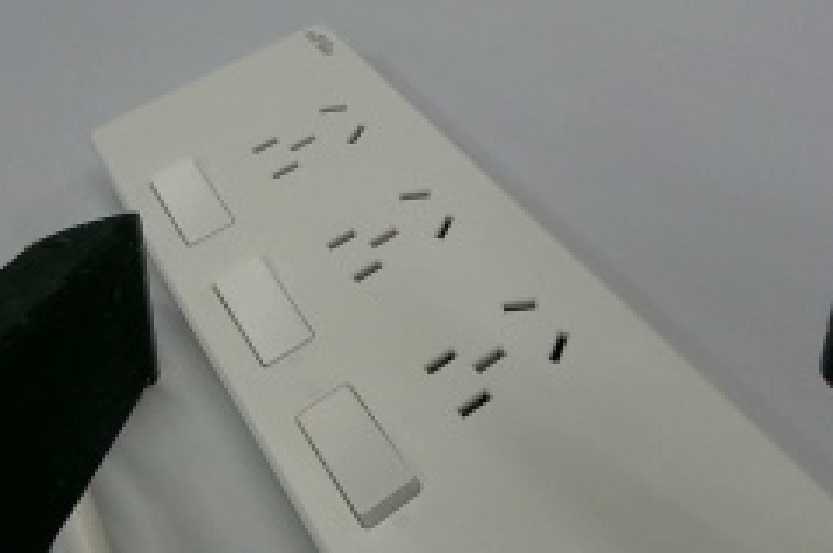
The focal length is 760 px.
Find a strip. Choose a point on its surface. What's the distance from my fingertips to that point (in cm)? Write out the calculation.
Where the fingertips would meet: at (482, 236), depth ≈ 11.2 cm
Strip: at (453, 334), depth ≈ 17.5 cm
Ahead = object depth − fingertip depth = 17.5 − 11.2 = 6.3 cm
Right of the fingertips ≈ -0.2 cm
Down from the fingertips ≈ 2.6 cm
Straight-line distance = √(ahead² + right² + down²) = √(6.3² + (-0.2)² + 2.6²) = 6.8 cm
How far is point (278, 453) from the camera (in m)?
0.160
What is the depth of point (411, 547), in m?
0.145
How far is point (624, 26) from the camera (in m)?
0.281
